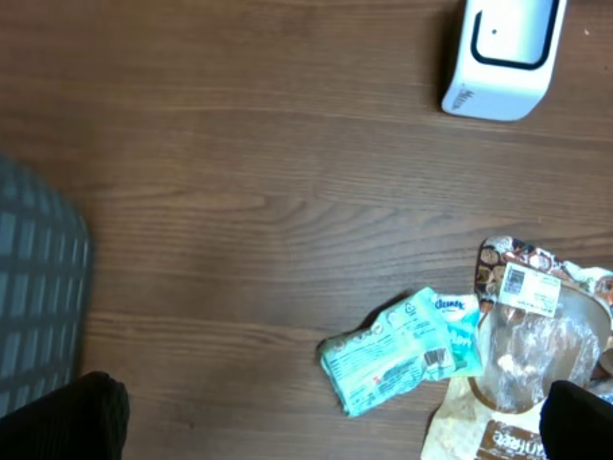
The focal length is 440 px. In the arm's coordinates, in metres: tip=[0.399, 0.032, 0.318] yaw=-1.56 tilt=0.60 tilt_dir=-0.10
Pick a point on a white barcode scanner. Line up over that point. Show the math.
White barcode scanner: pixel (512, 27)
Going straight down, the gripper lands at: (303, 327)
Offset right in the image: about 0.181 m
Offset up in the image: about 0.266 m
Image right, in the arm's axes = (cos(yaw), sin(yaw)) = (cos(-1.56), sin(-1.56)) = (0.011, -1.000)
Image up, in the arm's axes = (-sin(yaw), cos(yaw)) = (1.000, 0.011)
Move = offset right * image right + offset up * image up = 0.181 * (0.011, -1.000) + 0.266 * (1.000, 0.011) = (0.268, -0.178) m
New position = tip + move = (0.399, 0.032) + (0.268, -0.178) = (0.667, -0.146) m
Distance to move = sqrt(0.268^2 + (-0.178)^2) = 0.322 m
Lined up already (within 0.02 m)? 0.322 >= 0.02, so no
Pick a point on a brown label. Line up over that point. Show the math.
Brown label: pixel (509, 459)
Going straight down, the gripper lands at: (303, 327)
Offset right in the image: about 0.184 m
Offset up in the image: about -0.114 m
Image right, in the arm's axes = (cos(yaw), sin(yaw)) = (cos(-1.56), sin(-1.56)) = (0.011, -1.000)
Image up, in the arm's axes = (-sin(yaw), cos(yaw)) = (1.000, 0.011)
Move = offset right * image right + offset up * image up = 0.184 * (0.011, -1.000) + (-0.114) * (1.000, 0.011) = (-0.112, -0.185) m
New position = tip + move = (0.399, 0.032) + (-0.112, -0.185) = (0.287, -0.153) m
Distance to move = sqrt((-0.112)^2 + (-0.185)^2) = 0.216 m
Lined up already (within 0.02 m)? 0.216 >= 0.02, so no
